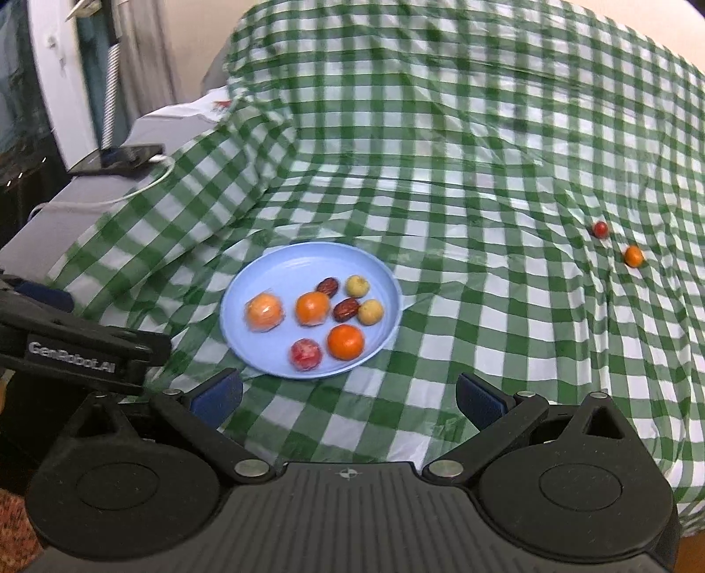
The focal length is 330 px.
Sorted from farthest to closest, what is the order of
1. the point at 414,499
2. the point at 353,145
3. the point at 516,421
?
the point at 353,145 → the point at 516,421 → the point at 414,499

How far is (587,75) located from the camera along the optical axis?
1.436 ft

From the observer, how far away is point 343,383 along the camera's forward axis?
1.030 feet

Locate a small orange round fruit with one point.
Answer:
[633,256]

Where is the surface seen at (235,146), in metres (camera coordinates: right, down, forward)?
(-0.195, -0.251, 0.497)

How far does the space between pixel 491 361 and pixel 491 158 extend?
43.5 centimetres

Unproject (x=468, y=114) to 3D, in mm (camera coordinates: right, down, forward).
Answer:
(238, -365, 565)

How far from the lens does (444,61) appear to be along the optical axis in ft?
1.718

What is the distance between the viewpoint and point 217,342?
0.337 metres

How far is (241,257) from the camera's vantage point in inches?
17.39

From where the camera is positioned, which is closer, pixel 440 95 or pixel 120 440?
pixel 120 440

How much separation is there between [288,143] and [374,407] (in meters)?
0.556

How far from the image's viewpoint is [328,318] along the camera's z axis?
36.6cm

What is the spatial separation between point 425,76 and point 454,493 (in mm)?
700

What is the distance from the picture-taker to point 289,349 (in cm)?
33.8

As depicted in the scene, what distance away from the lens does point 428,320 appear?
0.364m

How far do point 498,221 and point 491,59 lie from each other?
0.353 metres

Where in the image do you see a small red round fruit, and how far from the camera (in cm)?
[600, 229], 45.0 cm

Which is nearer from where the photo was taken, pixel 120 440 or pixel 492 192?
pixel 120 440
